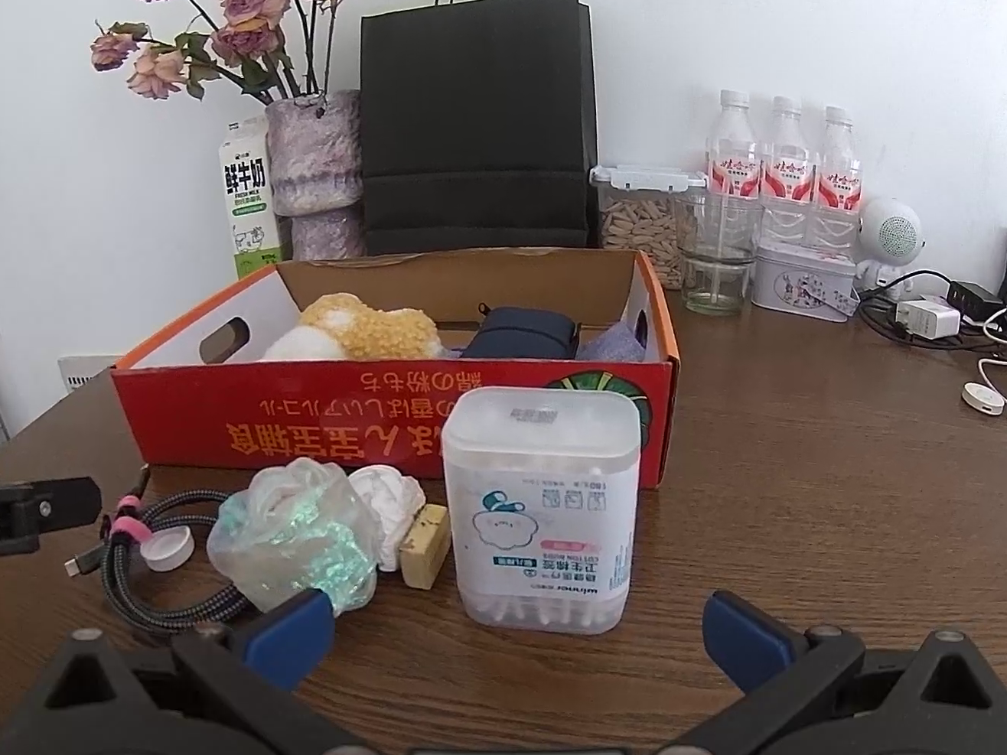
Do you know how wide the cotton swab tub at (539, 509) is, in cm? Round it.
I'd estimate 6 cm.

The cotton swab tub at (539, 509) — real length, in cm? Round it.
My estimate is 9 cm.

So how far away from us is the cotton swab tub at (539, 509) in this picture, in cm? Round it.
18 cm or so.

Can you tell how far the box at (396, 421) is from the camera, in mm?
Around 276 mm.

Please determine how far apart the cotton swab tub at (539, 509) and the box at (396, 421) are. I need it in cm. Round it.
Close to 12 cm.

